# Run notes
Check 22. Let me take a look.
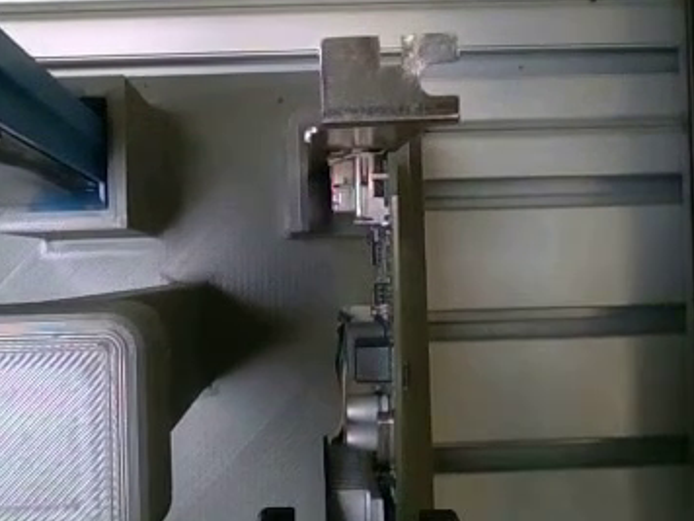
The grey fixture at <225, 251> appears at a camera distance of 224 mm.
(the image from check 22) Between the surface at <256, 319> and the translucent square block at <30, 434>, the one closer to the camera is the translucent square block at <30, 434>.
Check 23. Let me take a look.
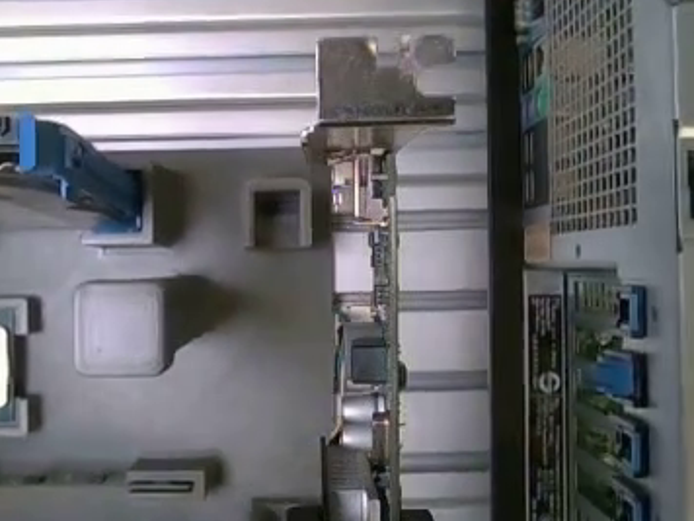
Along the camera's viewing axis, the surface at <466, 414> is 382 mm out.
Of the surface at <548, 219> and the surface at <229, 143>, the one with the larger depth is the surface at <229, 143>.
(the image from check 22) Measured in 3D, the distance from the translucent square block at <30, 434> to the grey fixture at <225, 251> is 144 mm.
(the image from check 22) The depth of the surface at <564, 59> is 238 mm.
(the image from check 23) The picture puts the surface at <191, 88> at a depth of 377 mm.
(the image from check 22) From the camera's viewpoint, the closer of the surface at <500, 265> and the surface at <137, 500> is the surface at <137, 500>.
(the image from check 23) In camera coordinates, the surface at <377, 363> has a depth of 136 mm.
